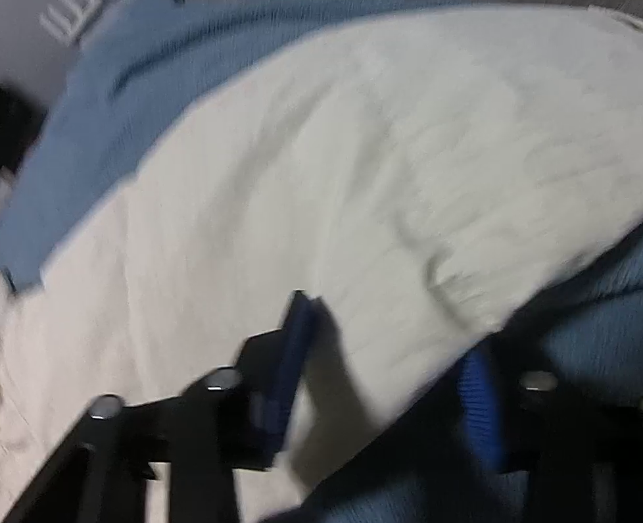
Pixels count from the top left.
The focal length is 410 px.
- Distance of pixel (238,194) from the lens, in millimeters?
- Depth: 148 mm.
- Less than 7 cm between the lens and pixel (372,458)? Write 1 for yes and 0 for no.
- 0
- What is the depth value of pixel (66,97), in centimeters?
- About 51.1 cm.
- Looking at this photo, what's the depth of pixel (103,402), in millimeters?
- It's roughly 81 mm from the lens.
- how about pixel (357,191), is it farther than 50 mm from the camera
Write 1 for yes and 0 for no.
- 1
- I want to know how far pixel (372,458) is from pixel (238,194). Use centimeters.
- Estimated: 10.1 cm.
